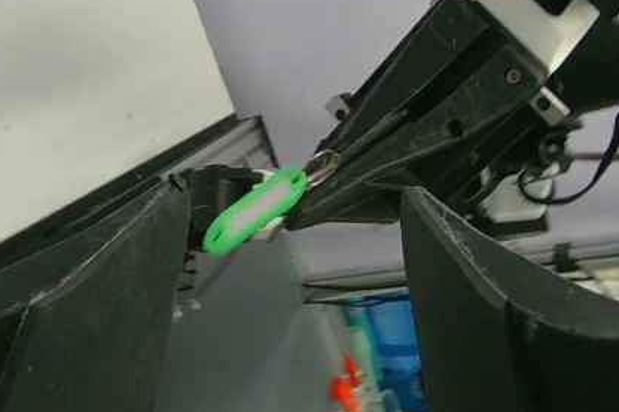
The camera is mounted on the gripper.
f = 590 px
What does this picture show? A bright green key tag with a metal ring is seen against black mechanical parts, with dark gripper fingers in the foreground.
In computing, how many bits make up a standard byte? A standard byte is made up of eight bits.
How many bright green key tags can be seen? There is one bright green key tag.
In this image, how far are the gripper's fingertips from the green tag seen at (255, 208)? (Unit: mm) 78 millimetres.
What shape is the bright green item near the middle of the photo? A long, rounded oval
